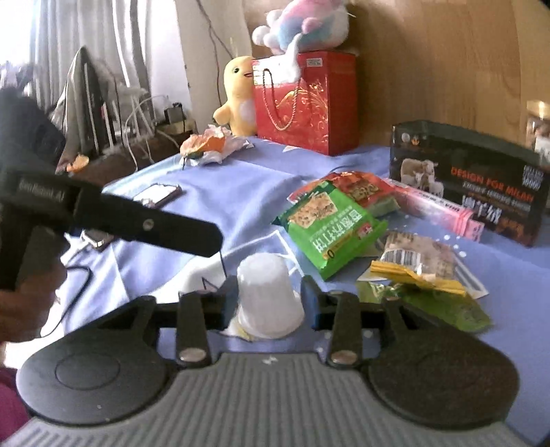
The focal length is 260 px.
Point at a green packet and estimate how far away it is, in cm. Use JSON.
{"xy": [333, 230], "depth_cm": 19.5}
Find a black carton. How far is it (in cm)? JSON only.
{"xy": [442, 154], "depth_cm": 22.0}
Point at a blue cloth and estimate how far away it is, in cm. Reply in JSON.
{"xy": [241, 194], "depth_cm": 33.6}
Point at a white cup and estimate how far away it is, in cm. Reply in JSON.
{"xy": [270, 311], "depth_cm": 13.3}
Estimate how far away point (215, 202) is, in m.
0.328
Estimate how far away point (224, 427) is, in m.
0.034
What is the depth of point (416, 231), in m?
0.215
